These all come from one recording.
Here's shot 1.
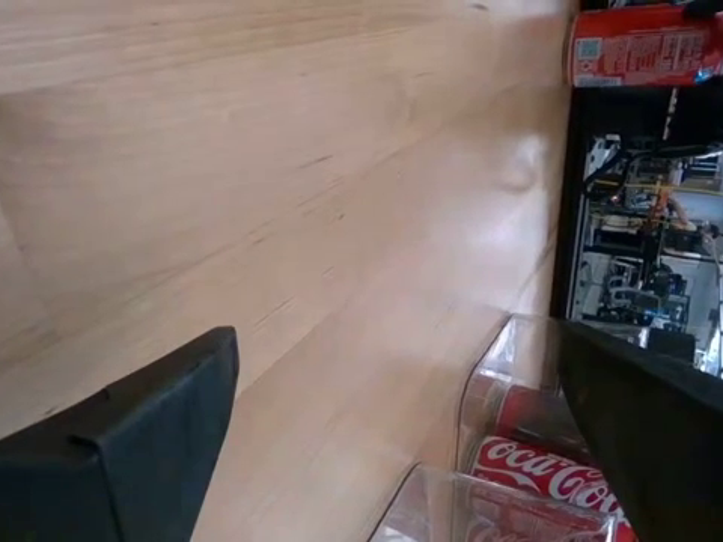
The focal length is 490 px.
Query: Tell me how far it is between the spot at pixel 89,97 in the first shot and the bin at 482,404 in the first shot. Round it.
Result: 36 cm
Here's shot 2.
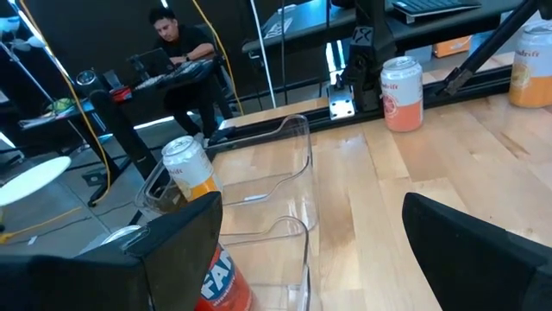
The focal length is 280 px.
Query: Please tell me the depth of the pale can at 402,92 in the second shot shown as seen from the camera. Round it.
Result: 47 cm
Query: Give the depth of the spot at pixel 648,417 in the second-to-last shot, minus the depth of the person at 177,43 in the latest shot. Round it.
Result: -243 cm
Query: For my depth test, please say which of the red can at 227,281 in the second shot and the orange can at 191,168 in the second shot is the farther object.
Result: the orange can
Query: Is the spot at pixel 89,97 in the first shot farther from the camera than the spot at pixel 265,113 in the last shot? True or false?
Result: false
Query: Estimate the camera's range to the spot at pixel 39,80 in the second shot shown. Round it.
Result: 345 cm
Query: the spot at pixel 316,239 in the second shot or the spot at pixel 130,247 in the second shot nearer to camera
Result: the spot at pixel 130,247 in the second shot
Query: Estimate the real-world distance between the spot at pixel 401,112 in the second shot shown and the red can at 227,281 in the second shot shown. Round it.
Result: 40 cm
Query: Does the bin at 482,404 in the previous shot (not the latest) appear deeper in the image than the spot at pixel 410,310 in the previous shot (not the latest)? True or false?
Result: true
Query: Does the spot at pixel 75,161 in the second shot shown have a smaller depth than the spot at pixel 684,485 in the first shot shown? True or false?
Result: false
